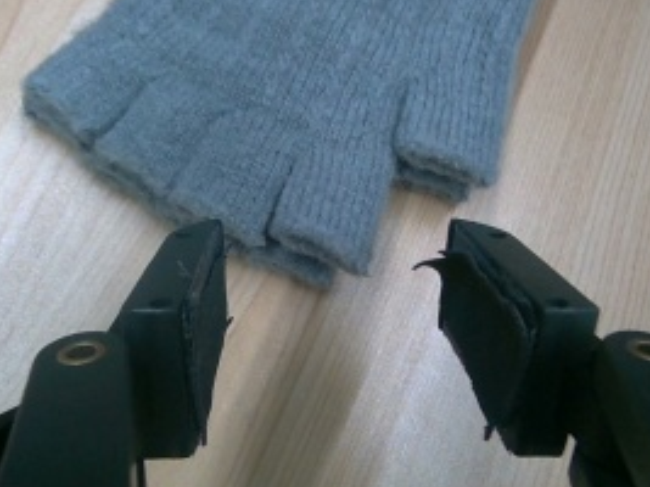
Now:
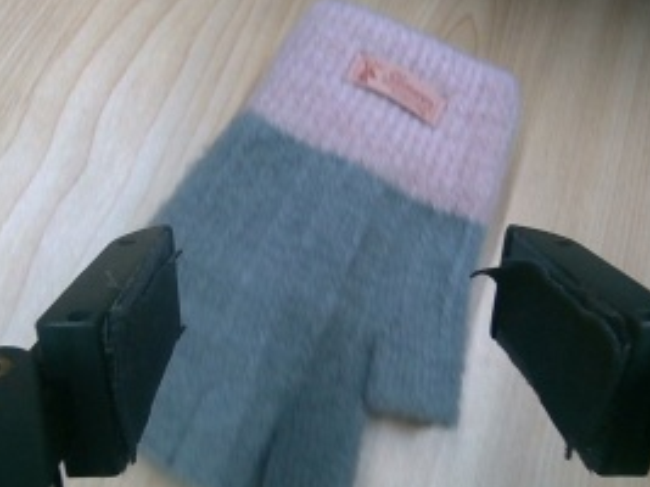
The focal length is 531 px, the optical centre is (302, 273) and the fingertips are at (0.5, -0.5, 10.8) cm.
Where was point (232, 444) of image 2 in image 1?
[244, 173]
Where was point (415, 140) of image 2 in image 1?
out of view
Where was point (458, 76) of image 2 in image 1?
out of view
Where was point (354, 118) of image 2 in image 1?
out of view
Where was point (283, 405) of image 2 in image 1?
[301, 135]
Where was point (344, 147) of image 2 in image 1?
out of view
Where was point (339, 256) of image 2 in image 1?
out of view
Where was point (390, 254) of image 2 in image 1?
out of view
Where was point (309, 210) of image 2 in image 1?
out of view
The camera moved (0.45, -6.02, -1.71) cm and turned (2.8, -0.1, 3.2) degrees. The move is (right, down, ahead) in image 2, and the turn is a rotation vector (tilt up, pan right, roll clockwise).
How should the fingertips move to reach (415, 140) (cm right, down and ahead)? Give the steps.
Same point in image 1: out of view, so can't triangulate
Depth by eye ≈ 16.2 cm
Right of the camera = (x - centre x) · depth / focal length = (415 - 302) · 16.2 / 531 = 3.4 cm
Down from the camera = (y - centre y) · depth / focal length = (140 - 273) · 16.2 / 531 = -4.1 cm
Offset = (right, down, depth) - fingertips = (3.4, -4.1, 16.2) - (0.5, -0.5, 10.8) = (2.9, -3.6, 5.4) cm
Would closing now pinch that exact spot? no
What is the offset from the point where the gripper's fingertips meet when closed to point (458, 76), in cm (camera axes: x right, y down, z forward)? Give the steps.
Same point in image 1: out of view, so can't triangulate
Depth by eye ≈ 16.7 cm
Right of the camera = (x - centre x) · depth / focal length = (458 - 302) · 16.7 / 531 = 4.9 cm
Down from the camera = (y - centre y) · depth / focal length = (76 - 273) · 16.7 / 531 = -6.2 cm
Offset = (right, down, depth) - fingertips = (4.9, -6.2, 16.7) - (0.5, -0.5, 10.8) = (4.4, -5.7, 5.9) cm
Would closing now pinch that exact spot? no
